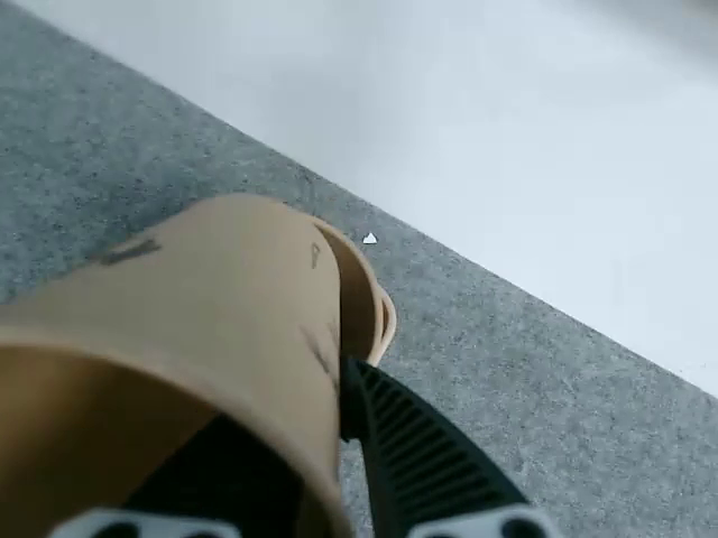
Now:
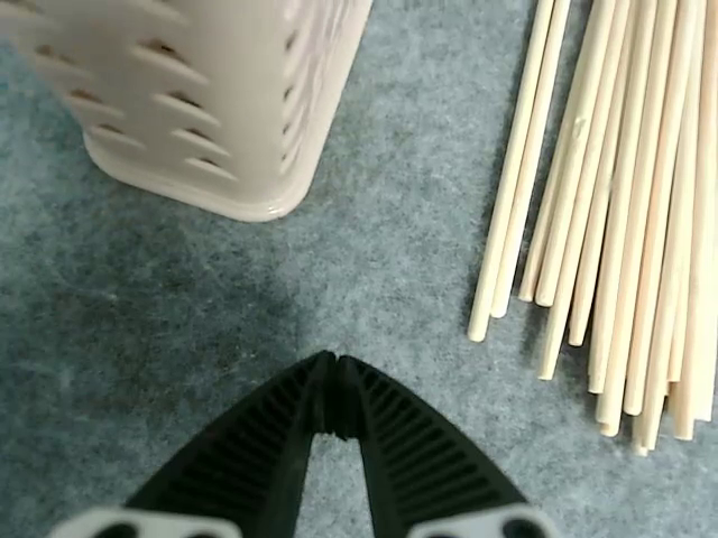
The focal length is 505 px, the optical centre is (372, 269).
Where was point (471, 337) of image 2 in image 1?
out of view
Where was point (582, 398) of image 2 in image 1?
out of view
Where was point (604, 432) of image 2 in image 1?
out of view
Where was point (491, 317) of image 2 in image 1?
out of view
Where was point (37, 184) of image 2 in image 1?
out of view
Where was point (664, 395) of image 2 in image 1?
out of view
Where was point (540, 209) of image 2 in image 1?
out of view
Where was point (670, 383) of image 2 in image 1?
out of view
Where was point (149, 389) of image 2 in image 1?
out of view
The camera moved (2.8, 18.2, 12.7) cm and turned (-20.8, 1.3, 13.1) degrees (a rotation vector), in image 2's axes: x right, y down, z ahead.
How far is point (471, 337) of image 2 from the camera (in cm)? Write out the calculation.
Match in image 1: out of view, so can't triangulate
Depth ≈ 15.7 cm
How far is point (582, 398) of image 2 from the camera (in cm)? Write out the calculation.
Match in image 1: out of view, so can't triangulate
Depth ≈ 16.2 cm
